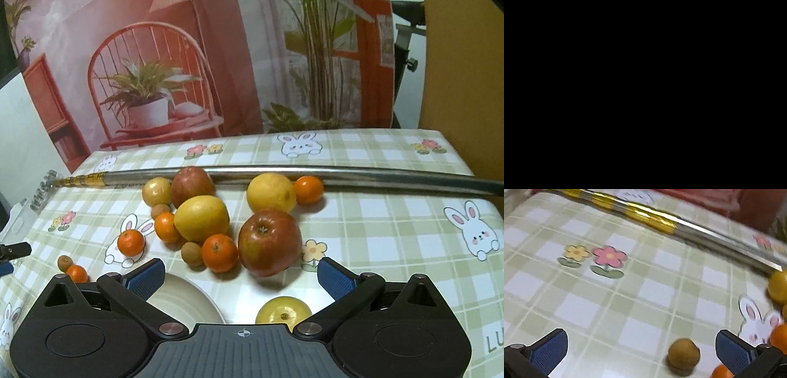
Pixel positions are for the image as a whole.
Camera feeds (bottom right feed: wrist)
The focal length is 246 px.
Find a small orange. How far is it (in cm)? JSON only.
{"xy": [721, 376], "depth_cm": 17.8}
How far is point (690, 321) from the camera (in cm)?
24.3
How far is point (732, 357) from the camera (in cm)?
11.3
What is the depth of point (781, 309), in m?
0.28
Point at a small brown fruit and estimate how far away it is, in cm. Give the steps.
Pixel: (683, 352)
Endpoints: (672, 366), (694, 343)
Span in pixels = sqrt((694 - 672)^2 + (366 - 343)^2) = 32 px
Real span: about 2.6 cm
Distance from the camera = focal length * real span / span in pixels = 246 * 2.6 / 32 = 20.0 cm
